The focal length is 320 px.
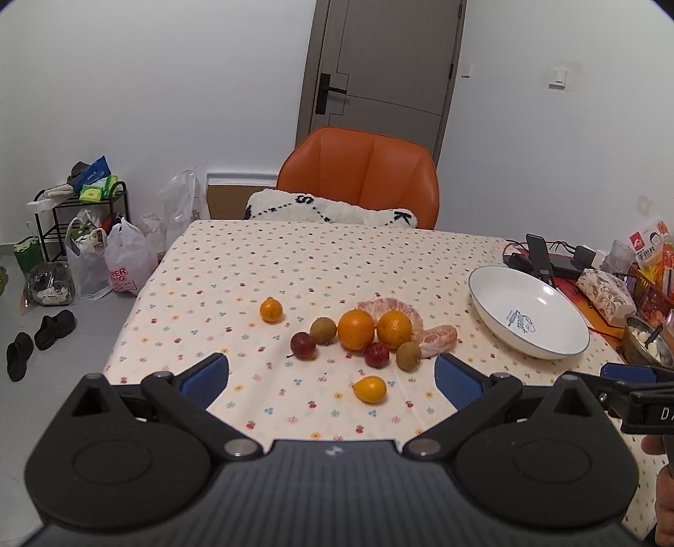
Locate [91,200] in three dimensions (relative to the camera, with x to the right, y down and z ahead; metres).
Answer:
(-1.324, -0.441, 1.294)

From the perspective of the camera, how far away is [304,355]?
0.299m

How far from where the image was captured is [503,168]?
1.275 meters

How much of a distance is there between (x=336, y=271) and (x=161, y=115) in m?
1.602

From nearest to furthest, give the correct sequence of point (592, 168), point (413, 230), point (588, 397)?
point (588, 397), point (413, 230), point (592, 168)

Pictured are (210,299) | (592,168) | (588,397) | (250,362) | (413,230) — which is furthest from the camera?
(592,168)

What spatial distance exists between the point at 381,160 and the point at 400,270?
0.546m

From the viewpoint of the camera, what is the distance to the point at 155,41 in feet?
3.637

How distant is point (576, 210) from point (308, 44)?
1.522 metres

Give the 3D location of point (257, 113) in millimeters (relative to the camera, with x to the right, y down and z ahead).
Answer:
(-419, -920, 1504)

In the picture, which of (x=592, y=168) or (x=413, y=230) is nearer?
(x=413, y=230)

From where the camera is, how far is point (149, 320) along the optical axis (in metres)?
0.309

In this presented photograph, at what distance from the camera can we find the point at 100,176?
1373 millimetres

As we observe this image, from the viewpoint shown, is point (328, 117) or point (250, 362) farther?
point (328, 117)

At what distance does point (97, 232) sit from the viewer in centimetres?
124.4

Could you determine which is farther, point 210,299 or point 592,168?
point 592,168

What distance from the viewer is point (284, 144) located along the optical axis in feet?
5.376

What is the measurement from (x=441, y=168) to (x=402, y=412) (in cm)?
185.1

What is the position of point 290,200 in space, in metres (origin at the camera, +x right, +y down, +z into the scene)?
(-0.123, -0.228, 0.854)

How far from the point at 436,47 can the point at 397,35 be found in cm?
25.8

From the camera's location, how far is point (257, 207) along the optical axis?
0.851 m

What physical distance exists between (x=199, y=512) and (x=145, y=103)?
1.922 meters

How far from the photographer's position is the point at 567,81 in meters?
0.789
